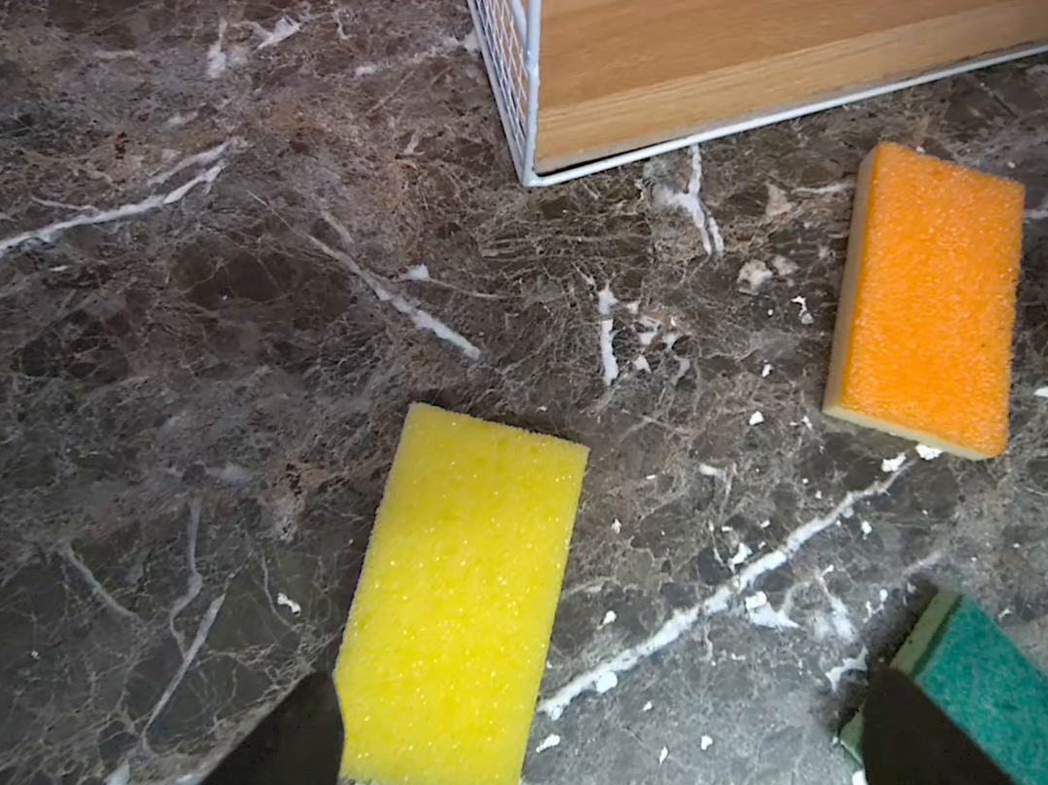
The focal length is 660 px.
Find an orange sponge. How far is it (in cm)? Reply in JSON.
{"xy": [931, 271], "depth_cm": 27.9}
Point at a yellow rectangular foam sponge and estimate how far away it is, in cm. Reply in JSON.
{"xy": [469, 543], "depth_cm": 23.2}
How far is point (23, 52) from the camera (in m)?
0.28
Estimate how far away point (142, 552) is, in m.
0.24
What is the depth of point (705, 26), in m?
0.30
